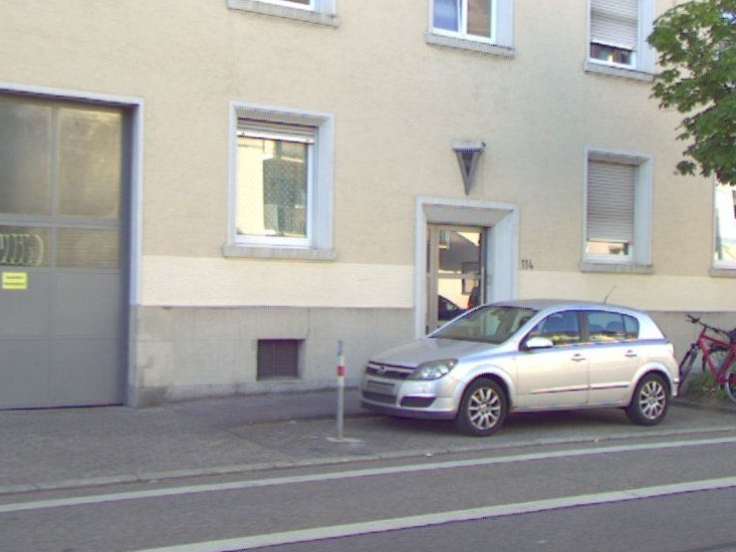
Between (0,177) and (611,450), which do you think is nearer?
(611,450)

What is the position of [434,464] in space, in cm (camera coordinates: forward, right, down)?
(870, 57, 160)

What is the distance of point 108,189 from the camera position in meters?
13.2

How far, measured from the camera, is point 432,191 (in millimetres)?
14940

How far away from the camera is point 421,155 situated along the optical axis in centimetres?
1482

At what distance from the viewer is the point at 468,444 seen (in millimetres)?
10130

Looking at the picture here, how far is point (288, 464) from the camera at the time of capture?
868 centimetres

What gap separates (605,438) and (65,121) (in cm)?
881

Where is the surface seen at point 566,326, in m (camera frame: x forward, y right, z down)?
(13.24, 2.59, 0.64)

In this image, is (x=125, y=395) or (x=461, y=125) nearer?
(x=125, y=395)

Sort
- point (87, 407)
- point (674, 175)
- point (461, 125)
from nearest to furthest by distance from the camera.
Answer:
point (87, 407), point (461, 125), point (674, 175)

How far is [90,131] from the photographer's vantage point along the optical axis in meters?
13.8

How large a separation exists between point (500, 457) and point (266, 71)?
647 centimetres

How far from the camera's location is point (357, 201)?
14.1m

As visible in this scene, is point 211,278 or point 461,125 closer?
point 211,278

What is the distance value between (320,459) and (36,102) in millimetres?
5834

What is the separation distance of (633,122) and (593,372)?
23.1 ft

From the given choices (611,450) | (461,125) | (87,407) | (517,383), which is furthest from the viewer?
(461,125)

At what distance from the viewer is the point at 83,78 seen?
11750mm

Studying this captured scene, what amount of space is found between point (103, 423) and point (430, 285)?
20.7ft

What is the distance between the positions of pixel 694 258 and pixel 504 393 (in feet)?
28.6

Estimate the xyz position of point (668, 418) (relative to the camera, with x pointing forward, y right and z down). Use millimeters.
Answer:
(12372, 3650, 1689)

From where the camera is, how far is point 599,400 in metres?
11.9
